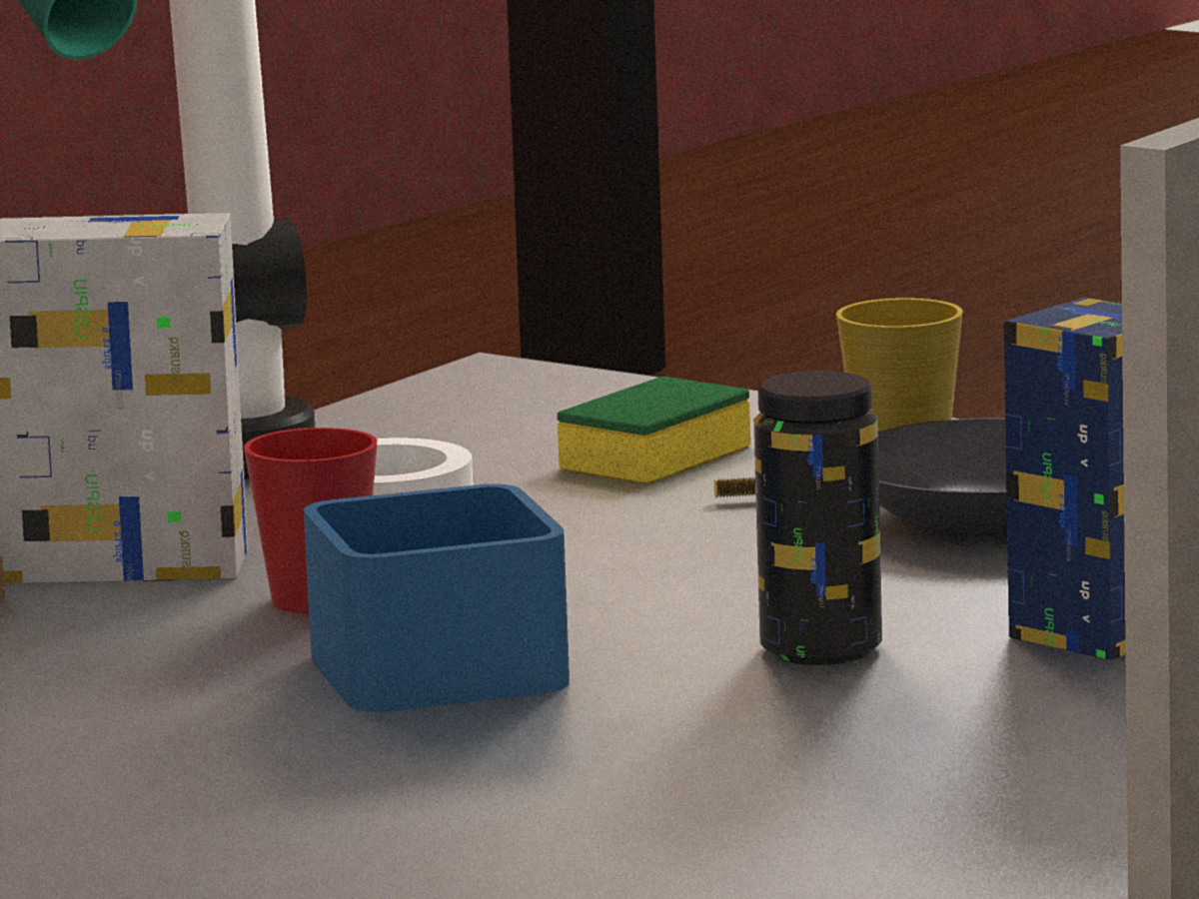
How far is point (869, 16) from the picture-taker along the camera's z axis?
301.97 inches

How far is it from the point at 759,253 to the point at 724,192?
37.2cm

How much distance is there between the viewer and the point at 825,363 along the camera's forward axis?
622.6cm

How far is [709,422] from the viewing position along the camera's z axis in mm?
3402

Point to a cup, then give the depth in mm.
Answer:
(903, 356), 3322 mm

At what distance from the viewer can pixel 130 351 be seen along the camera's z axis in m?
3.15

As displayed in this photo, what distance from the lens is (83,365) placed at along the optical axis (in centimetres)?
315.8

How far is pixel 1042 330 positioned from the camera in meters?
2.96

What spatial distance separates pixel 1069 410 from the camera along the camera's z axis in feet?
9.70

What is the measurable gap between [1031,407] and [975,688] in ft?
0.53

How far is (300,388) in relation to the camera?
6.20m

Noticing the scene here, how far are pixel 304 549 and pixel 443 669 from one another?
0.20 meters

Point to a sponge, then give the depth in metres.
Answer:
[653,430], 3.357 metres

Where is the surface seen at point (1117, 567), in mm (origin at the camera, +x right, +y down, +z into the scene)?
(279, 64, 2963)

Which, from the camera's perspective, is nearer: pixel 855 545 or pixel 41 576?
pixel 855 545

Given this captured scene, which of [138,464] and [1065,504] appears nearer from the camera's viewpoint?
[1065,504]

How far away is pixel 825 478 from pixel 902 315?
1.489 feet

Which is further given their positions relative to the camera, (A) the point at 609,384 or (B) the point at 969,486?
(A) the point at 609,384

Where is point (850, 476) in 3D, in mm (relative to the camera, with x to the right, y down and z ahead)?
(135, 15, 2954)
